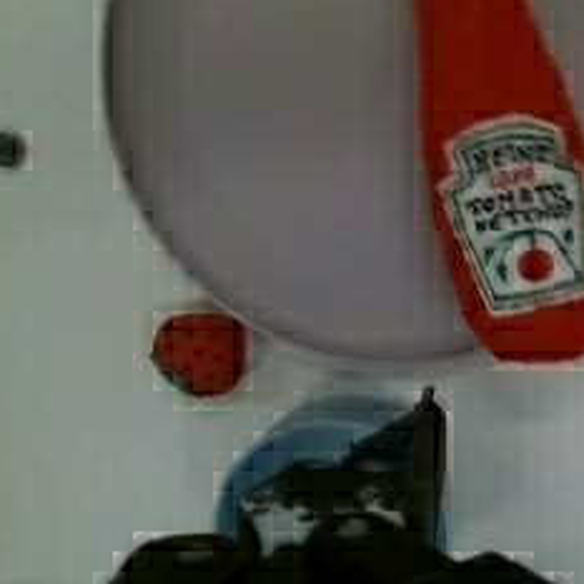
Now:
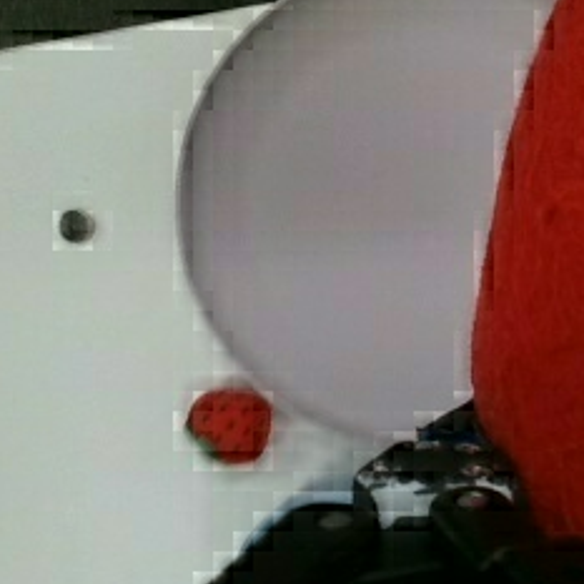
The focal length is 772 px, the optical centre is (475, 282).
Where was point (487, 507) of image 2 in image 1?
on the gripper
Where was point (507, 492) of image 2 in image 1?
on the gripper
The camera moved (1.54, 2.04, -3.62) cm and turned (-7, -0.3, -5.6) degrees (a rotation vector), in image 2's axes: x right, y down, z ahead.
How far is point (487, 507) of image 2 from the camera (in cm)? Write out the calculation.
In image 1: it moves with the camera, so can't triangulate
Depth ≈ 10.8 cm
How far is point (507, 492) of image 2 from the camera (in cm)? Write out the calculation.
In image 1: it moves with the camera, so can't triangulate
Depth ≈ 11.2 cm
